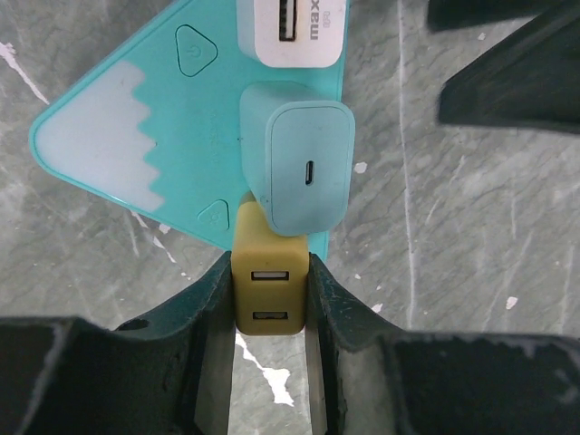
Looking through the camera, the white plug near (290, 27) is about 93 millimeters away.
From the viewpoint of this photo, the point at (424, 105) is 199 millimeters away.
A straight line from the point at (424, 105) to the blue plug near (304, 168) would be 128 millimeters long.
The vector from the white plug near (290, 27) to the yellow plug near (267, 237) has a length of 64 millimeters.
In camera coordinates, the blue plug near (304, 168) has a depth of 105 millimeters.
The distance from the point at (440, 251) to the point at (214, 193) is 157 millimeters.
The distance from the camera to the yellow plug near (267, 237) is 121 millimeters.
Measured point to point, the point at (96, 272) and the point at (507, 320) are 278 millimeters apart.
